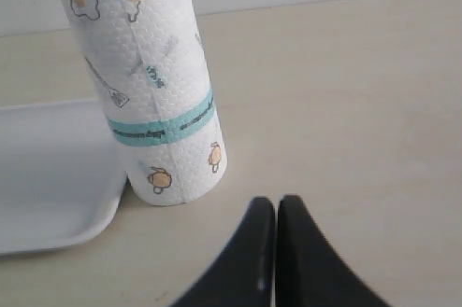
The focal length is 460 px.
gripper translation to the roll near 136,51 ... left 9 cm; up 0 cm; forward 19 cm
